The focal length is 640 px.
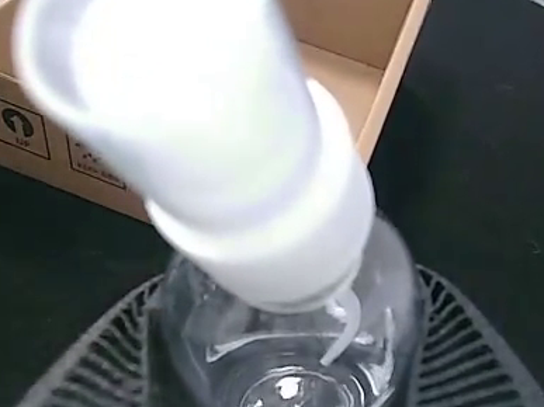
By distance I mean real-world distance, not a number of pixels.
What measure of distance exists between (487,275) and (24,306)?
0.561 ft

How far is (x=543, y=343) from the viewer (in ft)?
0.773

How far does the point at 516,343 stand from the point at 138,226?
0.482 feet

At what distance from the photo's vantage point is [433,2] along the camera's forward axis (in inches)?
14.71

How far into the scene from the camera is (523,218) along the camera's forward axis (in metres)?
0.273

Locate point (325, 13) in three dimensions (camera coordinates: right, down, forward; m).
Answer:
(0.027, -0.095, 0.315)

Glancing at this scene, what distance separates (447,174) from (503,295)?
62mm

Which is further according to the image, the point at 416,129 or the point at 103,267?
the point at 416,129

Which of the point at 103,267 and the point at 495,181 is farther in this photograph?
the point at 495,181

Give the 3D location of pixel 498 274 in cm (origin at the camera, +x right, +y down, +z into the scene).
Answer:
(9.0, 2.8, 25.3)

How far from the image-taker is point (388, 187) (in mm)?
274

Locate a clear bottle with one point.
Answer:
[290,392]

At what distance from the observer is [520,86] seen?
0.332 meters

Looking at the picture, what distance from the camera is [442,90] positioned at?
0.322 metres

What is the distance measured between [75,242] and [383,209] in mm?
122

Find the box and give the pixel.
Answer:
(384,27)

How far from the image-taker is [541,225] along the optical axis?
272 millimetres

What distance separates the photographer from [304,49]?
1.077ft
